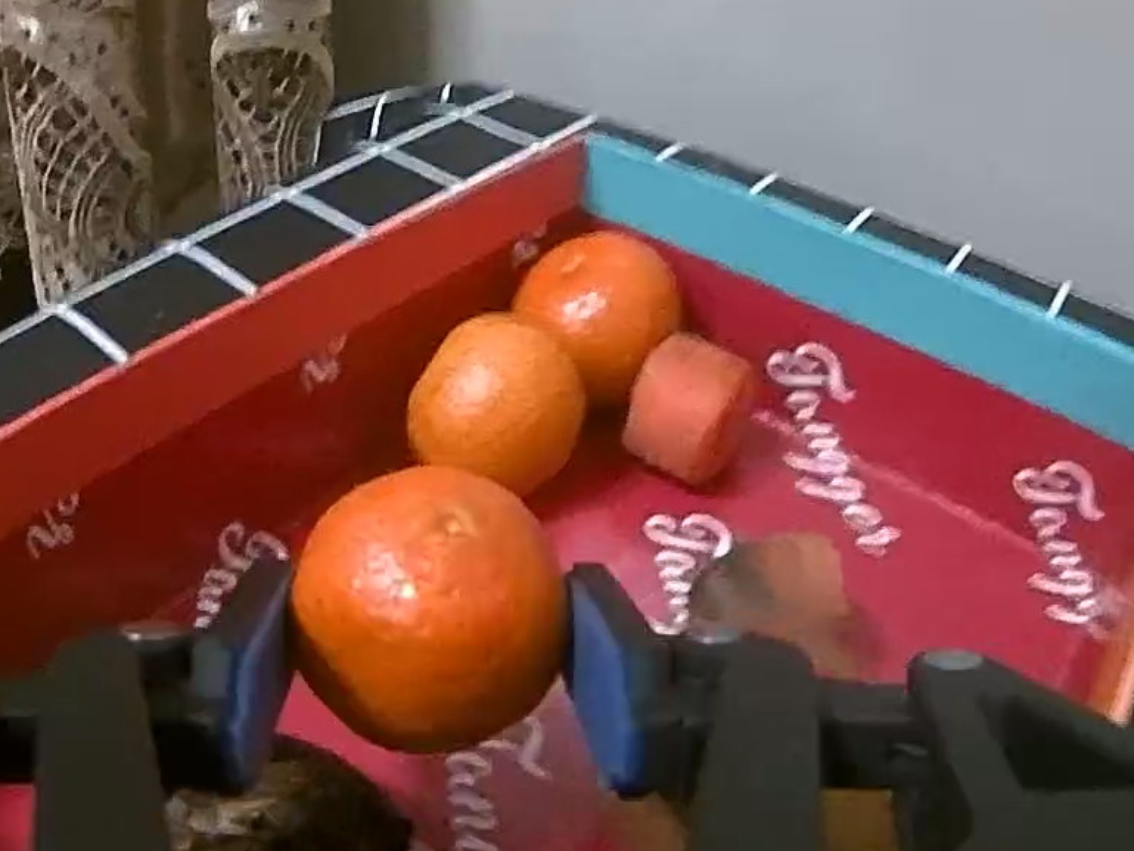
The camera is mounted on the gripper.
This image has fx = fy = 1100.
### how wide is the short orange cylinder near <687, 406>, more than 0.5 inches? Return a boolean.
true

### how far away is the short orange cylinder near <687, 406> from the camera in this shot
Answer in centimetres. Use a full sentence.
Relative to the camera, the short orange cylinder near <687, 406> sits at a depth of 23.6 centimetres.

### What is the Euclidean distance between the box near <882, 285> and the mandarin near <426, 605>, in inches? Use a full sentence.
Measured point to point, the box near <882, 285> and the mandarin near <426, 605> are 6.6 inches apart.

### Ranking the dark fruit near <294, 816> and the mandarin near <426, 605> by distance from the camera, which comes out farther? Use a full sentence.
Measured from the camera, the farther of the dark fruit near <294, 816> and the mandarin near <426, 605> is the dark fruit.

